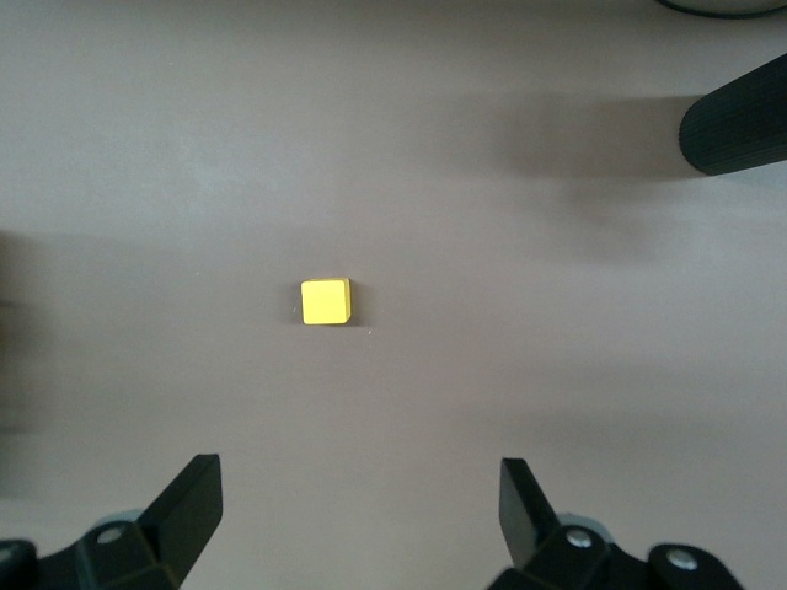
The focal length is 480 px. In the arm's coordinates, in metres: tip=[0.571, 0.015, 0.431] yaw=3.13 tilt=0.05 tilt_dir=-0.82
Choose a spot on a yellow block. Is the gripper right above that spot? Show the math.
Yellow block: at (326, 301)
Going straight down, the gripper lands at: (397, 317)
Gap right in the picture ≈ -0.080 m
Gap up in the picture ≈ 0.026 m
Picture right, in the arm's axes = (cos(yaw), sin(yaw)) = (cos(3.13), sin(3.13)) = (-1.000, 0.012)
Picture up, in the arm's axes = (-sin(yaw), cos(yaw)) = (-0.012, -1.000)
Move = gap right × picture right + gap up × picture up = -0.080 × (-1.000, 0.012) + 0.026 × (-0.012, -1.000) = (0.080, -0.027) m
New position = tip + move = (0.571, 0.015) + (0.080, -0.027) = (0.651, -0.012) m
Length of the move = √(0.080² + (-0.027)²) = 0.084 m
Lined up (within 0.02 m)? 0.084 ≥ 0.02, so no
